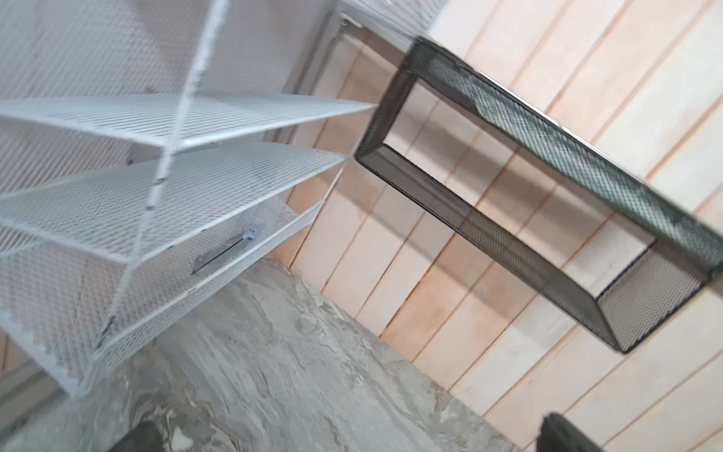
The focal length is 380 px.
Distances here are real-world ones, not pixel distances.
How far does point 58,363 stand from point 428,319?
48.8cm

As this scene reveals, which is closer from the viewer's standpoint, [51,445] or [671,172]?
[51,445]

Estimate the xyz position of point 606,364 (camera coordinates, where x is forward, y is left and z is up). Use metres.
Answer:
(0.552, -0.345, -0.183)

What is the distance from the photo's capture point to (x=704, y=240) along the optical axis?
13.40 inches

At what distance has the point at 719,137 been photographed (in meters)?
0.440

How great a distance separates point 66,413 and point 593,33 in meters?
0.644

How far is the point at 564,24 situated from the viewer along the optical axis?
0.447 meters

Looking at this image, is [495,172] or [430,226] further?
[430,226]

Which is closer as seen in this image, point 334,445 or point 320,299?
point 334,445

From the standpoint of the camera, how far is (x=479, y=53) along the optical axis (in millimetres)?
478

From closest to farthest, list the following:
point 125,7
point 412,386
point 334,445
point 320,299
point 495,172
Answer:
point 125,7, point 334,445, point 495,172, point 412,386, point 320,299

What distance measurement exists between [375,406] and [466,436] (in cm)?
15.1

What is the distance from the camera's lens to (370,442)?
0.461 meters

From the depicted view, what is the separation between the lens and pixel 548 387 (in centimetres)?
58.5

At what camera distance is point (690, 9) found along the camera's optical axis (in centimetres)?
41.5

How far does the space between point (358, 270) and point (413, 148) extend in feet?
0.674

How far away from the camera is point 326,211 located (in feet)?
1.999

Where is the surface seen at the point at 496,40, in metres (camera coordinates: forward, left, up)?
(0.469, -0.164, 0.211)

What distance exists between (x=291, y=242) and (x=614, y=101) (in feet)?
1.585

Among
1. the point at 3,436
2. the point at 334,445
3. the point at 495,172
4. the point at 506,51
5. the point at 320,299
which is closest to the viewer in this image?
the point at 3,436

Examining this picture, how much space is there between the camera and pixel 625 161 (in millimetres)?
471

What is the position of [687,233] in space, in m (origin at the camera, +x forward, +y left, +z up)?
(0.345, -0.286, -0.006)

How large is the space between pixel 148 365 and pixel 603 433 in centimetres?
62.8
